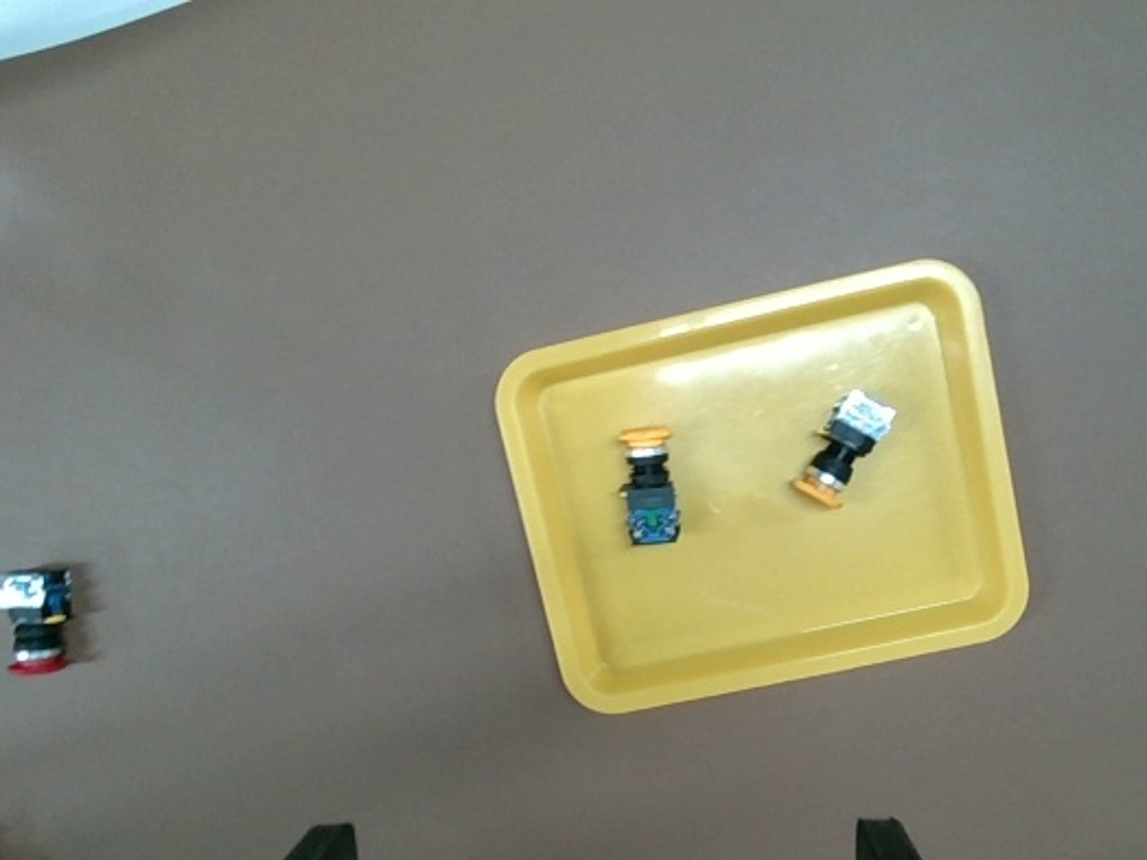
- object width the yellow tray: 33 centimeters
